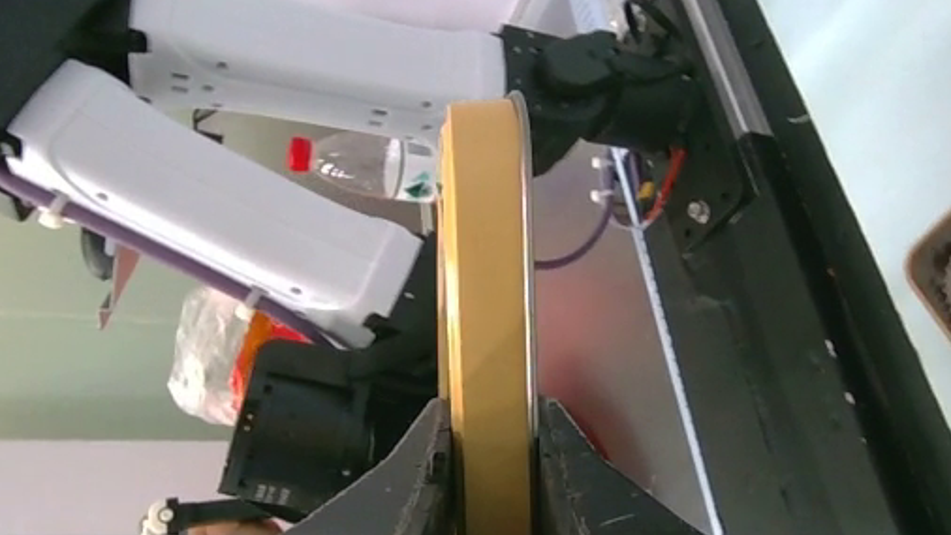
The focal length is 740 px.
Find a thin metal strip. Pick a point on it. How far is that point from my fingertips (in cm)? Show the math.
Where the fingertips would meet: at (498, 397), depth ≈ 14.9 cm
Thin metal strip: at (485, 179), depth ≈ 9.3 cm
Ahead = object depth − fingertip depth = 9.3 − 14.9 = -5.6 cm
Right of the fingertips ≈ -0.1 cm
Down from the fingertips ≈ -3.4 cm
Straight-line distance = √(ahead² + right² + down²) = √((-5.6)² + (-0.1)² + (-3.4)²) = 6.6 cm
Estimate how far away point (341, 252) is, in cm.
34.9
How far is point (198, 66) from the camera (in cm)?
37.2
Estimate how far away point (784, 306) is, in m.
0.409
